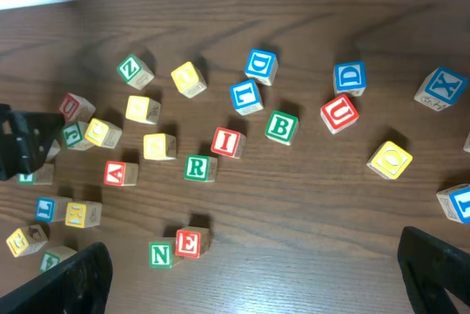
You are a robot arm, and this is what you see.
Prompt: A robot computes the horizontal offset from the cube at 389,161 to the yellow block at 184,74 in image pixels, with x increasing rightward. Is that offset negative or positive?
Response: negative

Prompt: Hooking the cube at 389,161 and towing it leftward across the picture would take it which way, toward the centre or away from the centre?
Response: toward the centre

Prompt: Relative to the yellow block at 184,74, is a rightward gripper move in the camera view a move away from or toward it?
Response: away from

Prompt: If y grows downward from the top of the photo, does the yellow block at 184,74 have a smaller y than the cube at 389,161?
Response: yes

